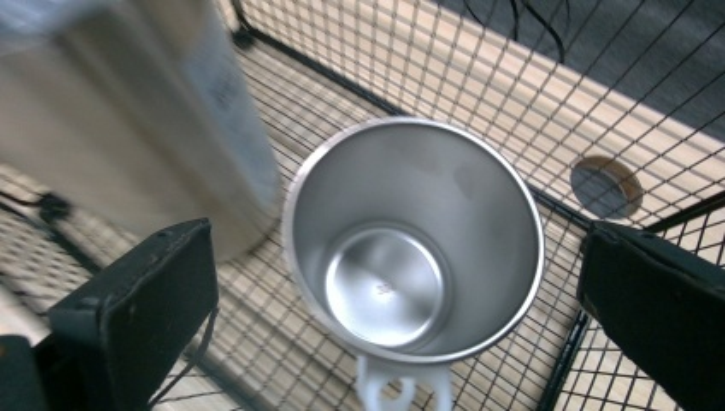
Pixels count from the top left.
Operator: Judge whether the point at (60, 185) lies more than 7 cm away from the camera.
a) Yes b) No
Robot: a)
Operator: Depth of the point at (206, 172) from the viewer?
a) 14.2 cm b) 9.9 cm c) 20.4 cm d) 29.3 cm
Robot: a)
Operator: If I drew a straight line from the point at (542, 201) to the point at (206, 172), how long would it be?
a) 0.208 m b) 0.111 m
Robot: a)
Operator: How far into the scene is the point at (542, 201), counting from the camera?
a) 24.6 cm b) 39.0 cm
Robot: a)
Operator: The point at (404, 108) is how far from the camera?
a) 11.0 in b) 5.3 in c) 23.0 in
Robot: a)
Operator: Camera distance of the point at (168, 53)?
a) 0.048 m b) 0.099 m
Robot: b)
